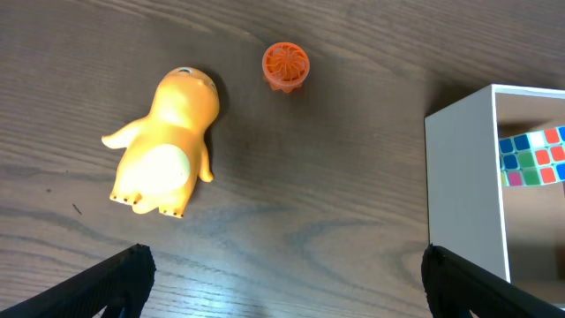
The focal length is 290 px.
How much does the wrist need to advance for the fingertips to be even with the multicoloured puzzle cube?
The approach depth from the fingertips to the multicoloured puzzle cube is about 20.1cm.
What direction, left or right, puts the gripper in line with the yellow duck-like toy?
Relative to the gripper, the yellow duck-like toy is on the left.
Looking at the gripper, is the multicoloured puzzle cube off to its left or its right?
To center on the multicoloured puzzle cube, the arm must translate right.
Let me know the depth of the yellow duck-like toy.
The camera is separated from the yellow duck-like toy by 23.9cm.
